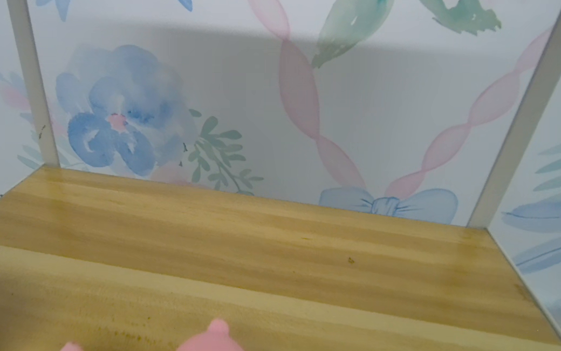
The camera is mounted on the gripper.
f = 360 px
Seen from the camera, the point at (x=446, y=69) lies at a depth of 13.9 inches.
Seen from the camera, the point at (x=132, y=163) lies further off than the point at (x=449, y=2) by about 2.7 inches.
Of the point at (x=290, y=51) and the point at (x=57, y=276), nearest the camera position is the point at (x=57, y=276).
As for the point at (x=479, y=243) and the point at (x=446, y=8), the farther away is the point at (x=446, y=8).
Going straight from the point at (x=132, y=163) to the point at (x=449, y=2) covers 13.5 inches.
